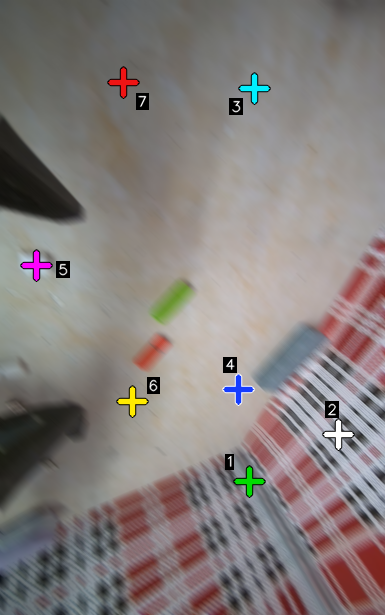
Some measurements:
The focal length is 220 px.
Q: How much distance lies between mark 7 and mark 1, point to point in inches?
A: About 37.9 inches
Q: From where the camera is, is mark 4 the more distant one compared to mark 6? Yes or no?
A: Yes
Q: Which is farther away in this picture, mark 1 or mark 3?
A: Mark 1
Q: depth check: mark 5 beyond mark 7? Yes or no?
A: Yes
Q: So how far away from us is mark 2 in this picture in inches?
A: About 20.3 inches
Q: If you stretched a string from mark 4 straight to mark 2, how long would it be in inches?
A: About 10.3 inches
